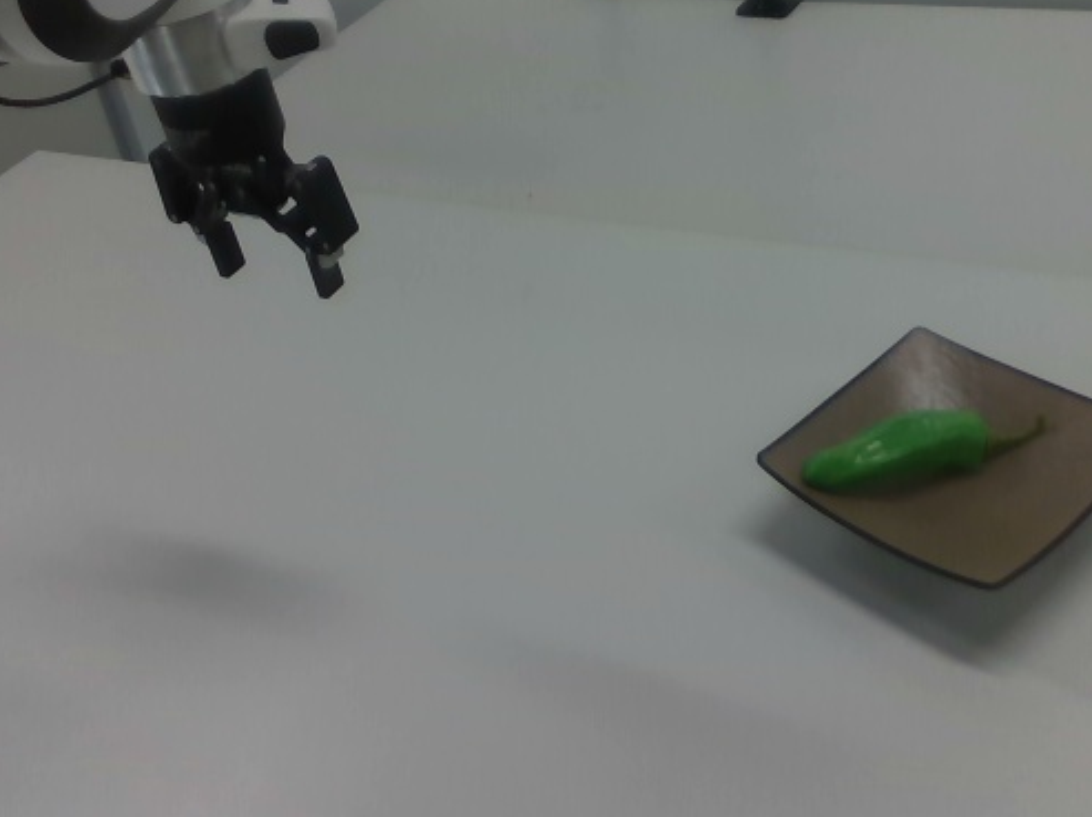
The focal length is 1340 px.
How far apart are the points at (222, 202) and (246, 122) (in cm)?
8.6
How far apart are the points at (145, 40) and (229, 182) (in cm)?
12.5
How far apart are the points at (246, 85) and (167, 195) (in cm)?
13.7
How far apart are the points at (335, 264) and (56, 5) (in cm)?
27.6
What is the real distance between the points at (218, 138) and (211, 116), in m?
0.015
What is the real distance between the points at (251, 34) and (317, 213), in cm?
12.2
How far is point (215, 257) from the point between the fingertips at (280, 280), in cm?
4.9
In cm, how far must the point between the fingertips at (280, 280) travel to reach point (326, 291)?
5.1
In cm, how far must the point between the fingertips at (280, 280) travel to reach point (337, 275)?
5.6
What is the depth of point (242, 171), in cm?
88.6
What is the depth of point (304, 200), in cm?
87.1
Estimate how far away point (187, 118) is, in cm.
84.0
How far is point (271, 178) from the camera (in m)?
0.877
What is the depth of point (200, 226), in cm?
94.4
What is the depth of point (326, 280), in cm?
91.9
